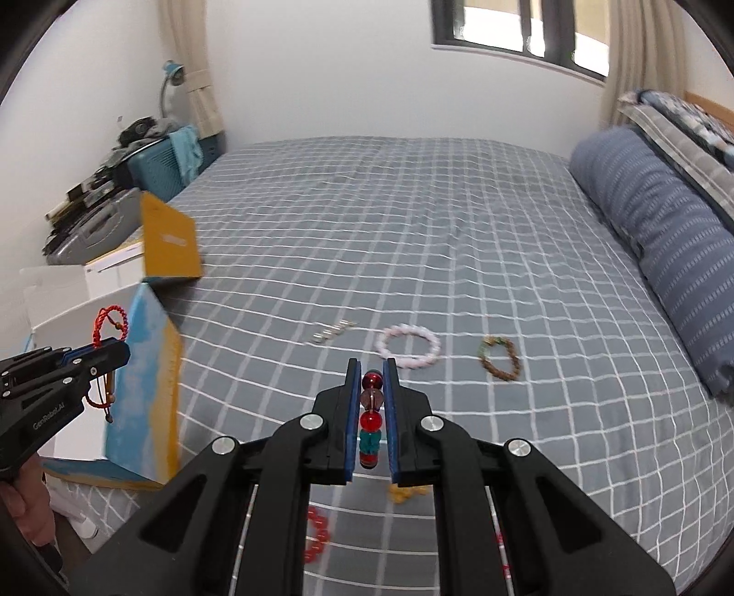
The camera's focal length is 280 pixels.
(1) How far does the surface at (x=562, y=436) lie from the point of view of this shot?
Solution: About 23.1 cm
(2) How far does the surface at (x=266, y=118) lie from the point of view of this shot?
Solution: About 99.9 cm
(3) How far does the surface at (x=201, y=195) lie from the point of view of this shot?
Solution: About 83.5 cm
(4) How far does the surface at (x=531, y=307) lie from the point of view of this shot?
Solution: About 38.4 cm
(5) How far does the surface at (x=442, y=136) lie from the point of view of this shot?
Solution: About 94.3 cm
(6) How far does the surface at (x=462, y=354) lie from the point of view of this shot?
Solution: About 32.8 cm
